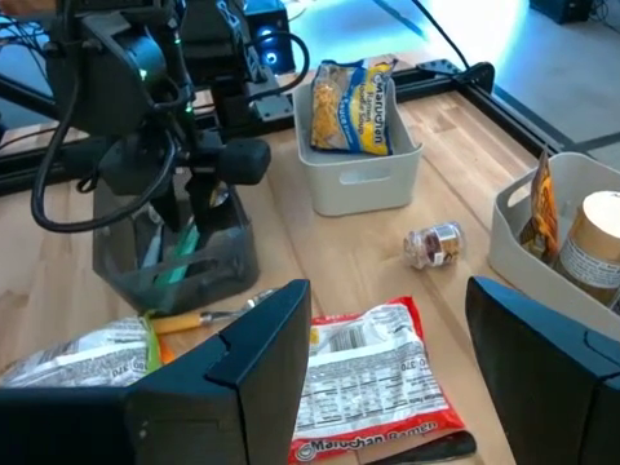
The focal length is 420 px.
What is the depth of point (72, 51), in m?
0.262
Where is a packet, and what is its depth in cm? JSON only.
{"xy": [353, 88], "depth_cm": 53.9}
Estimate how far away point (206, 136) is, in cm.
41.3
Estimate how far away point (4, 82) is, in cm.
47.7
